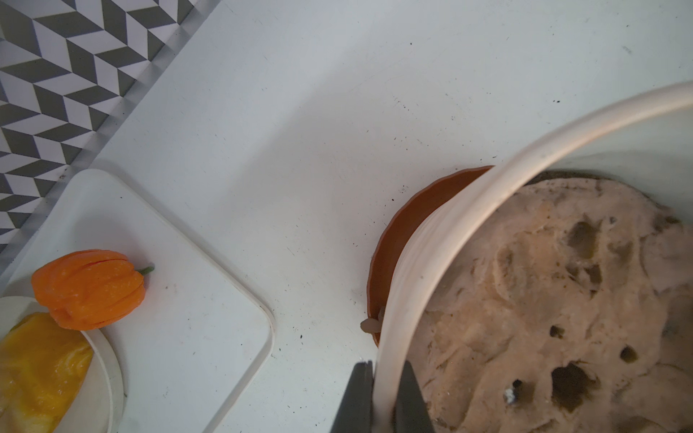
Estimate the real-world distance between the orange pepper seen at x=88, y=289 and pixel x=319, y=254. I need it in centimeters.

That's roughly 18.5 centimeters.

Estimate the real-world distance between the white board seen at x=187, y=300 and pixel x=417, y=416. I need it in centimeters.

That's roughly 26.4 centimeters.

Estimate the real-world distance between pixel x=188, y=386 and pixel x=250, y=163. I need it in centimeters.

That's roughly 22.2 centimeters.

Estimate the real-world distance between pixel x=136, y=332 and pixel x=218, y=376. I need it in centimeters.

That's roughly 9.9 centimeters.

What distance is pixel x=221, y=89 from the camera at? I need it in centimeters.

Depth: 25.2 centimeters.

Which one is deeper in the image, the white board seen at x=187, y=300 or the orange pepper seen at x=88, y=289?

The white board lies farther out.

